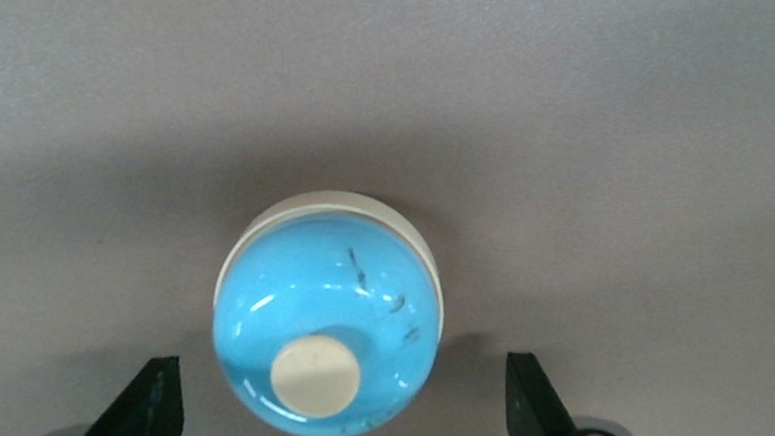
How wide do my fingers need to spread to hold the cream button in millimetres? Format: JSON
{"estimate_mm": 19}

Let me know the depth of the cream button. Measure in millimetres. Format: JSON
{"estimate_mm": 116}

